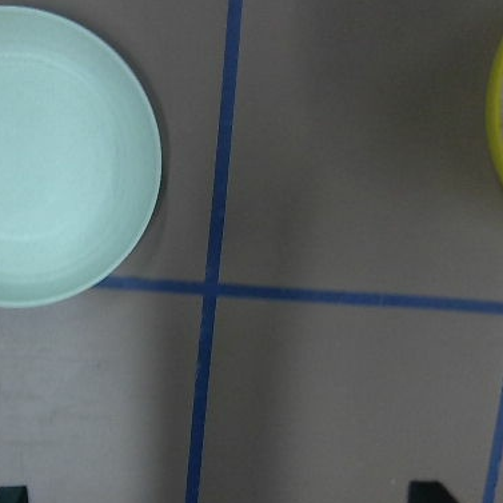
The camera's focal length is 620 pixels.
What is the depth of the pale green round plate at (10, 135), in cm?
41.3
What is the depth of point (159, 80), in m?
0.436
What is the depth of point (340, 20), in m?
0.437
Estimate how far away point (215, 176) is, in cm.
44.9
